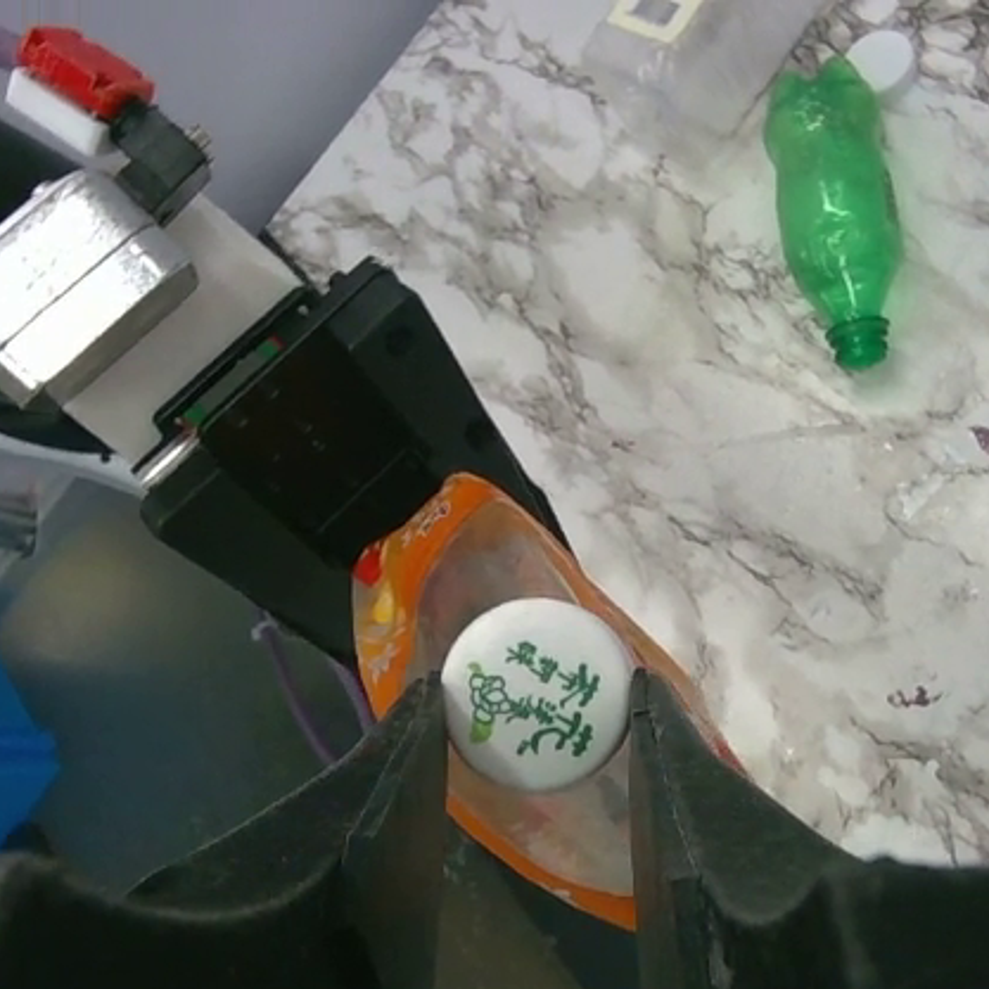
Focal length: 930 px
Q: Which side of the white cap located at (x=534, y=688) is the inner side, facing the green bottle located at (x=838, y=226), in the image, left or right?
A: right
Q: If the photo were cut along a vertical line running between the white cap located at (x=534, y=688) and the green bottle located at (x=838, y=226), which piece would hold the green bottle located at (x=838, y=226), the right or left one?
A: right
